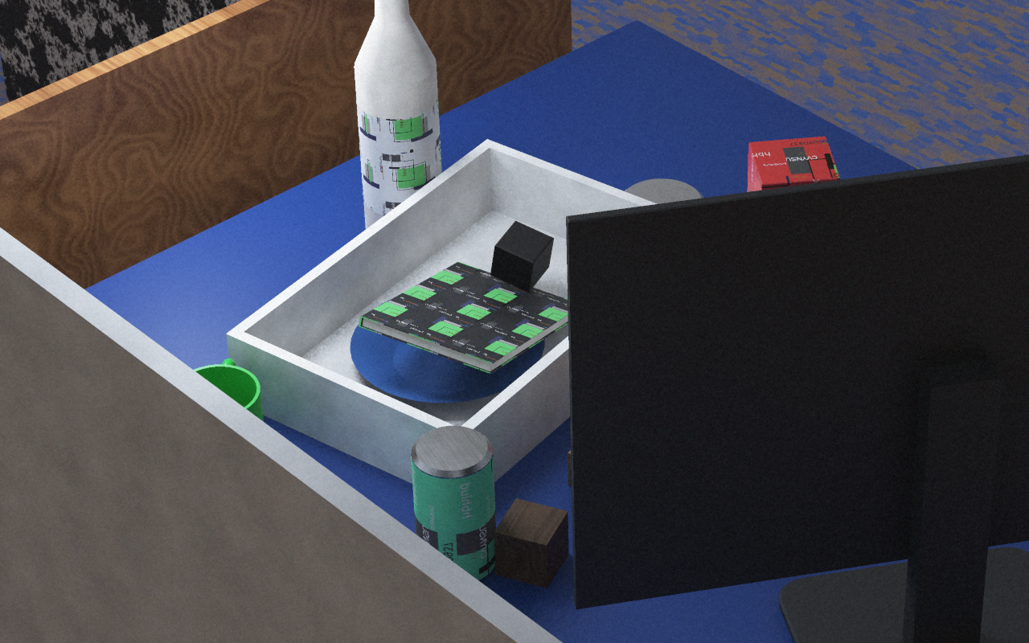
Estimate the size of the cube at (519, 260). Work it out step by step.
Actual size ≈ 5.4 cm
Endpoints: (509, 283), (534, 229)
Size in pixels = √((534 − 509)² + (283 − 229)²) = 60 px
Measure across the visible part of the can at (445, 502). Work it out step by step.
Actual size ≈ 6.5 cm
Endpoints: (414, 504), (494, 501)
Size in pixels = √((494 − 414)² + (504 − 501)²) = 80 px
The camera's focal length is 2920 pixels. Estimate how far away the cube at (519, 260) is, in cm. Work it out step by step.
Depth = focal length × actual size ÷ size in pixels = 2920 × 5.4 ÷ 60 = 262.8 cm
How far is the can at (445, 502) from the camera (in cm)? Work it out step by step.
Depth = focal length × actual size ÷ size in pixels = 2920 × 6.5 ÷ 80 = 237.2 cm
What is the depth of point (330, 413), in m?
2.52
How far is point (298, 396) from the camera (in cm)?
254.1
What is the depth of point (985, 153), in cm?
446.1
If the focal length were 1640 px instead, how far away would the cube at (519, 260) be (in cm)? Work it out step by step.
Depth = focal length × actual size ÷ size in pixels = 1640 × 5.4 ÷ 60 = 147.6 cm
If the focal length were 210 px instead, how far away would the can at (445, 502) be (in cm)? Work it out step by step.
Depth = focal length × actual size ÷ size in pixels = 210 × 6.5 ÷ 80 = 17.1 cm
